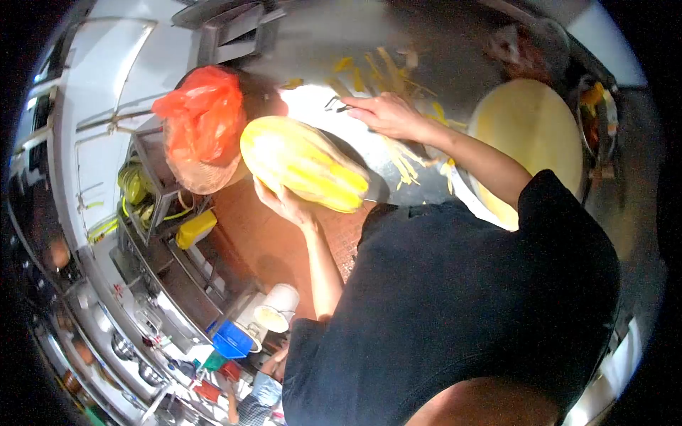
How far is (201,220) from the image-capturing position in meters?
1.713

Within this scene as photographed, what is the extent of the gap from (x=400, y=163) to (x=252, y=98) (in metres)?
0.465

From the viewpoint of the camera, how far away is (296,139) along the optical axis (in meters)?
0.407

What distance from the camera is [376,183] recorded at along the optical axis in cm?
57.9

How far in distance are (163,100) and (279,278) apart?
5.544 feet

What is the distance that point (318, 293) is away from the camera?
1.505ft

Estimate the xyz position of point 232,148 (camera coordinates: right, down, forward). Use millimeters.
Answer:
(-285, -169, 512)

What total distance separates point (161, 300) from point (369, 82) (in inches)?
123.73

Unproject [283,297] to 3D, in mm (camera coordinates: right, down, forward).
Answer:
(-461, 693, 1633)

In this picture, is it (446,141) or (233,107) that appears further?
(233,107)

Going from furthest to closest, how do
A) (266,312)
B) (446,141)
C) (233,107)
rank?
(266,312), (233,107), (446,141)

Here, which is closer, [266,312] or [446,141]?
[446,141]

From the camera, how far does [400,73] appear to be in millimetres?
448

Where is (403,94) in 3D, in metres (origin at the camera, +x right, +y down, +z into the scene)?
(0.155, -0.289, 0.465)

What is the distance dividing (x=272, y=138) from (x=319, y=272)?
298 mm

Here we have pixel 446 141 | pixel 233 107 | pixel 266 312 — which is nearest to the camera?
pixel 446 141

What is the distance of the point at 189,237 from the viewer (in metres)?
1.657

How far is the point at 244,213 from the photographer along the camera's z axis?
1.734m

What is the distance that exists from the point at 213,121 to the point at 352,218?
4.204 ft

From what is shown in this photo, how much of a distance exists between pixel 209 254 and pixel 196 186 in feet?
6.593

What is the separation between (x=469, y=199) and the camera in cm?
51.4

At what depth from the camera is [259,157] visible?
16.04 inches
